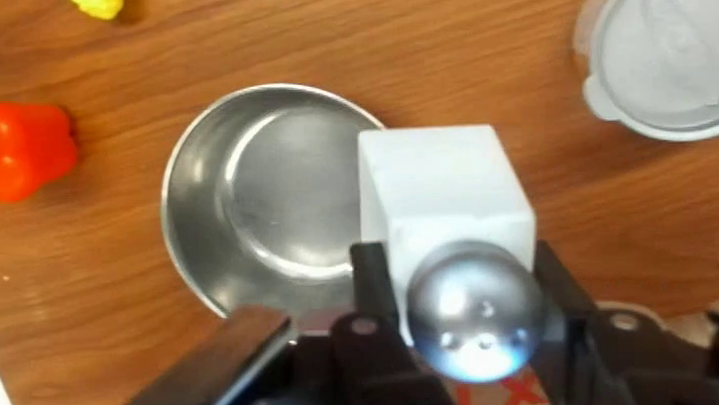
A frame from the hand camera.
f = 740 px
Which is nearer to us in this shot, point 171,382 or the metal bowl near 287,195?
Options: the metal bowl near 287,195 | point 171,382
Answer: point 171,382
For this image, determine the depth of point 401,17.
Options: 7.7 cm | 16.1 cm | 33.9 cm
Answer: 33.9 cm
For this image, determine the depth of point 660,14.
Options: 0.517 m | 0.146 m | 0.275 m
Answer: 0.275 m
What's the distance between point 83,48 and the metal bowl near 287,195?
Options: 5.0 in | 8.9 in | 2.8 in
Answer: 5.0 in
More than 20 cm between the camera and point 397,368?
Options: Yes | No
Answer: No
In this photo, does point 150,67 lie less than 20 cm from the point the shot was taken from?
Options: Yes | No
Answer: No
